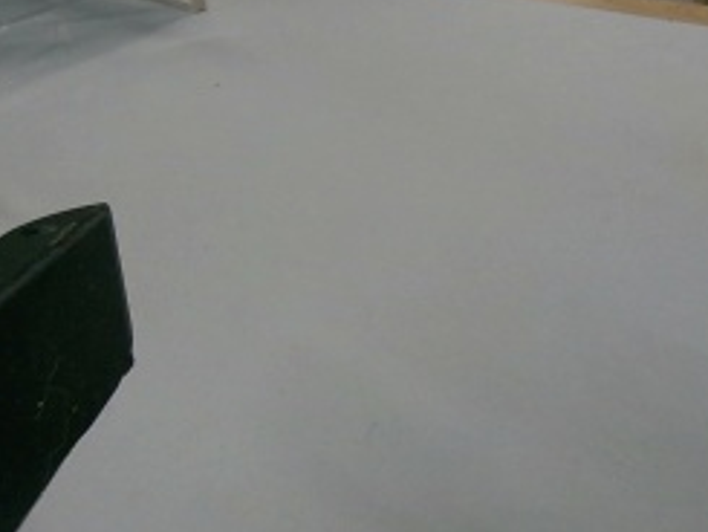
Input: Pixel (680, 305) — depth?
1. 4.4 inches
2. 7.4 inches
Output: 2
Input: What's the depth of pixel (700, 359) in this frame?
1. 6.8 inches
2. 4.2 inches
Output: 1
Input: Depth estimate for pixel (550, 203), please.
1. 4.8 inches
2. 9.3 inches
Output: 2
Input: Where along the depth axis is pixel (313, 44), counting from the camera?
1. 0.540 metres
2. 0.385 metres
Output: 2
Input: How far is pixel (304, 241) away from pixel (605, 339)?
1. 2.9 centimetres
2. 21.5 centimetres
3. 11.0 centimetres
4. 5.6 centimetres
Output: 3
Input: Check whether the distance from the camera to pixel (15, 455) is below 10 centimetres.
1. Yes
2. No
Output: 1
